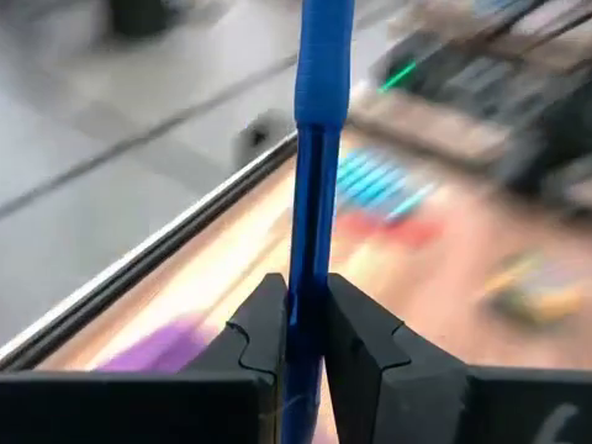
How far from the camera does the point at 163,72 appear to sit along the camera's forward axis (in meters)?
2.960

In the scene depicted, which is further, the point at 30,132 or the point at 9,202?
the point at 30,132

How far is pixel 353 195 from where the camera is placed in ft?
1.991

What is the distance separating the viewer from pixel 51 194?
1.838 m

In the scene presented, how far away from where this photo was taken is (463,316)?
498 mm

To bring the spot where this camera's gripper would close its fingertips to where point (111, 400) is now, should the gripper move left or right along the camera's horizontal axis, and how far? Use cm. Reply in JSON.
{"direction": "left", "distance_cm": 1.9}

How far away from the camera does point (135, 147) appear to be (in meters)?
2.215

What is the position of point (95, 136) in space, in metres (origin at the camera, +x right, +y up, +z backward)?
(-1.152, 0.493, -2.220)

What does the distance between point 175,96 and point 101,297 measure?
2.512 m

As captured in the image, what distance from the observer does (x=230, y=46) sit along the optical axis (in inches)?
137.56

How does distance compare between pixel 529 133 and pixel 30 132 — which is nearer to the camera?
pixel 529 133

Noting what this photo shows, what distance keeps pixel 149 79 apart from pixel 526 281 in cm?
289.3

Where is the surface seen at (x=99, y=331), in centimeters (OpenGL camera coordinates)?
(-20.8, -11.5, -40.7)

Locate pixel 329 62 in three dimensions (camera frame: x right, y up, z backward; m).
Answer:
(0.008, 0.040, -0.100)

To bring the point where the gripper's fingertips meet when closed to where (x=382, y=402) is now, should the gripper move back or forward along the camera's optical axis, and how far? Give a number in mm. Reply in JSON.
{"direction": "back", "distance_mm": 47}

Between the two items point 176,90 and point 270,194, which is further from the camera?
point 176,90

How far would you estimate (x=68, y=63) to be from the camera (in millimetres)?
2848

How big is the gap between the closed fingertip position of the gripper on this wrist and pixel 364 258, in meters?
0.449

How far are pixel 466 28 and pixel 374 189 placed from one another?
1.242m

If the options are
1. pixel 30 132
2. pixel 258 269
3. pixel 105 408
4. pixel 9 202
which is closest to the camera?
pixel 105 408

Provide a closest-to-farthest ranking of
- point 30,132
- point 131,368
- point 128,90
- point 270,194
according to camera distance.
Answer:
point 131,368, point 270,194, point 30,132, point 128,90

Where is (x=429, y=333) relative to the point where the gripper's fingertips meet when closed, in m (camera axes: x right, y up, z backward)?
(0.152, -0.110, -0.362)

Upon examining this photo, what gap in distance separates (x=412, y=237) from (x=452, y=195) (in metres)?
0.145

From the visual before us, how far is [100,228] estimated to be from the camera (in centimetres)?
171.7

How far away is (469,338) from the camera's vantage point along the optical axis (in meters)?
0.474

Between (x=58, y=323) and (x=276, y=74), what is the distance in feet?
9.991

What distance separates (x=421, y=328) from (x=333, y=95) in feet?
1.405
